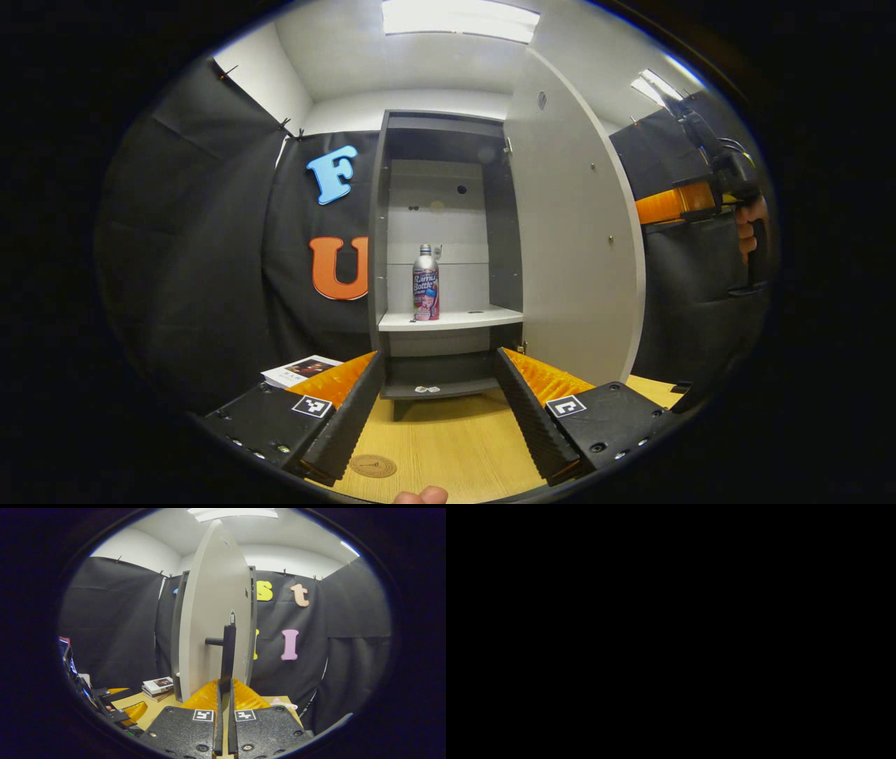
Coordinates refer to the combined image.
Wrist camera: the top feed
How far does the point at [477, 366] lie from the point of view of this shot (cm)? Looks like 56.9cm.
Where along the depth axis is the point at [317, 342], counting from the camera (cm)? The depth is 76.2cm.
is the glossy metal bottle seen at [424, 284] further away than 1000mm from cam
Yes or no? No
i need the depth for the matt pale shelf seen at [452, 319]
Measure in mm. I'd estimate 480mm.
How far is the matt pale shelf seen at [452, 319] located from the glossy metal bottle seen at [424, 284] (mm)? I get 111mm.
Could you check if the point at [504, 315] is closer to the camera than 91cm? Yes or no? Yes
